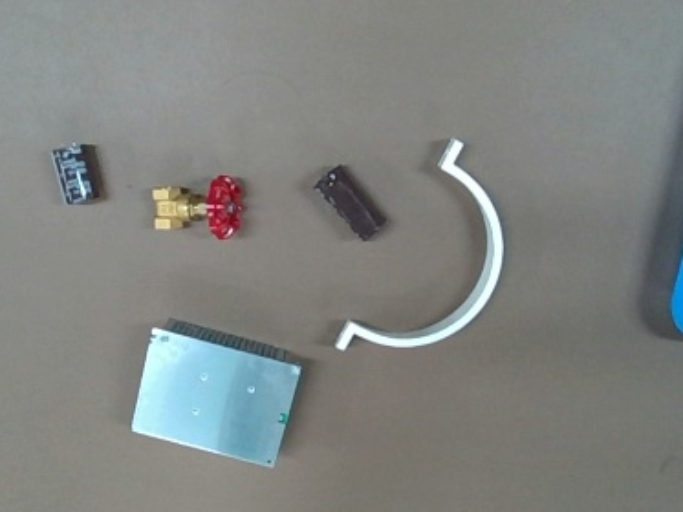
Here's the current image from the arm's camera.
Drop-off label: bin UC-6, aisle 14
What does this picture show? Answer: It shows a brass valve with a red handle, a silver metal box, a white curved bracket and two small dark parts on a brown surface, with part of a blue object at the right edge.
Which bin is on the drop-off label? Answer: The drop-off label says bin UC-6.
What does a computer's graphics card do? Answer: It processes and produces the images shown on the screen.
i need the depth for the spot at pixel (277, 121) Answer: about 23.4 inches
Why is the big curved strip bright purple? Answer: The curved strip isn't purple; it is white.
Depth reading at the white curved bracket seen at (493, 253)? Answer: about 23.5 inches
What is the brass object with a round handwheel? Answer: It is a valve.
